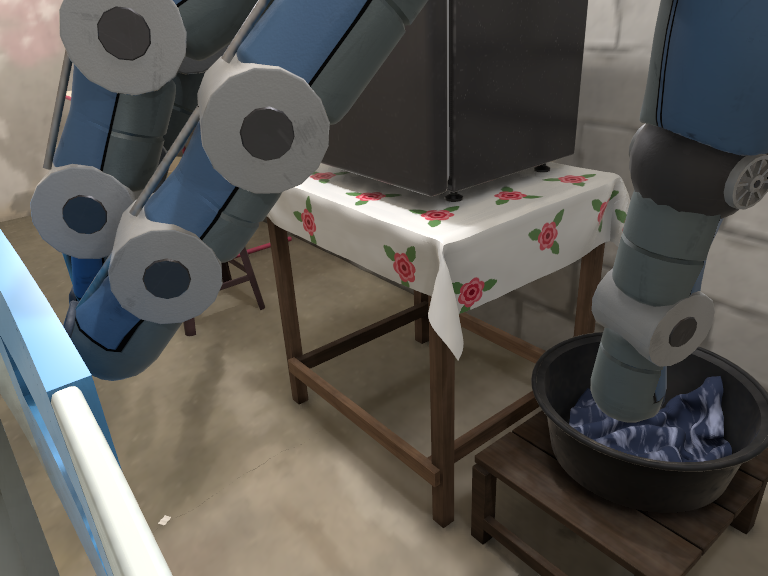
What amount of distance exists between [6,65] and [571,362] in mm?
3661

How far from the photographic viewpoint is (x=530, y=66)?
1263mm

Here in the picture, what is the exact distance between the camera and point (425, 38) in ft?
3.534

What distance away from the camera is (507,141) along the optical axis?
1292 millimetres

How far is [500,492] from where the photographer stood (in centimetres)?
153.9

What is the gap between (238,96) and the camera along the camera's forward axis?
0.401 feet

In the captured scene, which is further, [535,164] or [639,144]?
[535,164]

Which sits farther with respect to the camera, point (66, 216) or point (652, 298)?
point (652, 298)

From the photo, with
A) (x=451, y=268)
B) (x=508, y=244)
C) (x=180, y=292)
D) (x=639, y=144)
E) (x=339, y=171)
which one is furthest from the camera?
(x=339, y=171)

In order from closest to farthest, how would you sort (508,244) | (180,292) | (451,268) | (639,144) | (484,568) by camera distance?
(180,292)
(639,144)
(451,268)
(508,244)
(484,568)

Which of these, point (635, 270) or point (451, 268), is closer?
point (635, 270)

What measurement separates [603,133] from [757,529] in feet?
3.431

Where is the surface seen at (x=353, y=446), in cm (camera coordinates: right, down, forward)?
(-8.7, 45.4, 172.3)

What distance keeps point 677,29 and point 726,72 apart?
0.058 ft

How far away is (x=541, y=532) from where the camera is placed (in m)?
1.421

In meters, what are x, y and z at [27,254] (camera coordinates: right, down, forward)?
(-1.900, -0.179, 3.205)

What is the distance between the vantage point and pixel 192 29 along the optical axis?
14.5 centimetres

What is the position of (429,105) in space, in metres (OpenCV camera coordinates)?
(0.085, -0.342, 1.126)

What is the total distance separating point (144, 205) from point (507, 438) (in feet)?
4.362

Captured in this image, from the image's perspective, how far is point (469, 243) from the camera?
1141mm

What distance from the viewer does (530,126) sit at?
4.347 feet

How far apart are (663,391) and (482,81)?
1.066m

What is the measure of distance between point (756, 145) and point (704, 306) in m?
0.059
